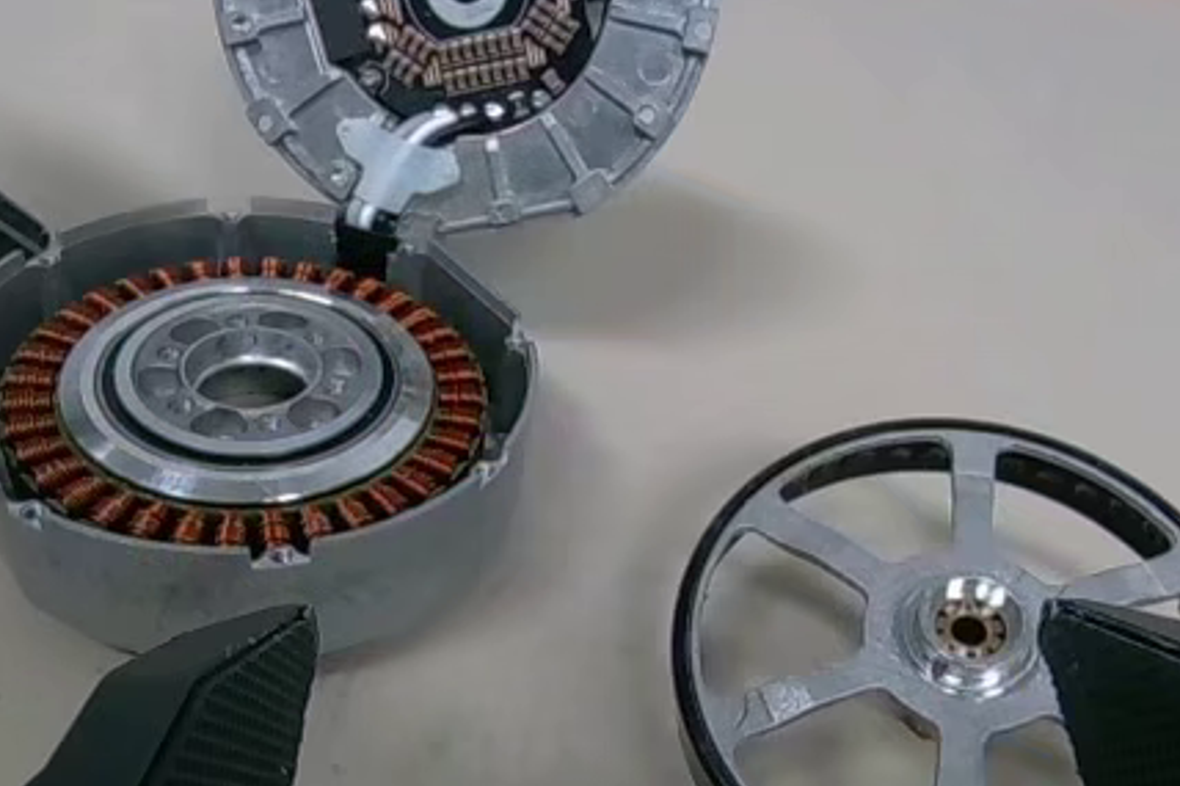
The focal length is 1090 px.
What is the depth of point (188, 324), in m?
0.183
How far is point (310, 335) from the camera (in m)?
0.187
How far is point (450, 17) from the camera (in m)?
0.200
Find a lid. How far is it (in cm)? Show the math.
Location: (467, 39)
Edge pixels: (227, 48), (709, 48)
Size in the image = 709 - 227 = 482 px
Physical size ~ 8.9 cm
Distance = focal length * physical size / size in the image = 1090 * 8.9 / 482 = 20.1 cm
